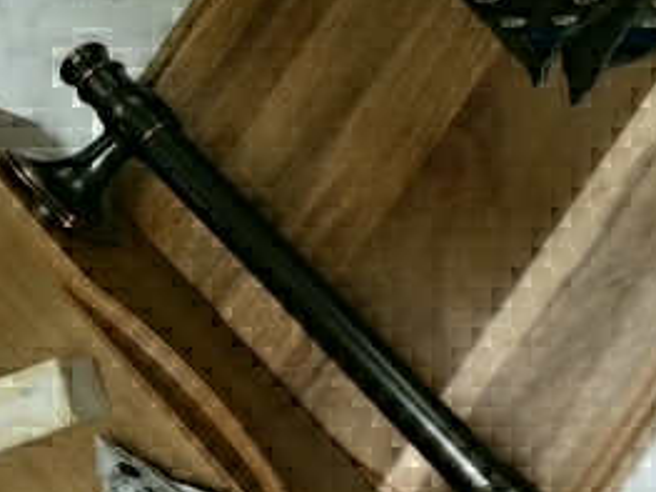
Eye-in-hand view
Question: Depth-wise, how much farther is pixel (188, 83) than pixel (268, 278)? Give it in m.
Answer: roughly 0.090 m

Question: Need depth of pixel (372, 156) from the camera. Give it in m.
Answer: roughly 0.392 m

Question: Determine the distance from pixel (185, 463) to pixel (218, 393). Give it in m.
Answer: roughly 0.069 m

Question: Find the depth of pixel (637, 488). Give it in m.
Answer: roughly 0.357 m

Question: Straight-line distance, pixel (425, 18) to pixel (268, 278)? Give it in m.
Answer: roughly 0.164 m

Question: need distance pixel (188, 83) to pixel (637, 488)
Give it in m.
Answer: roughly 0.305 m

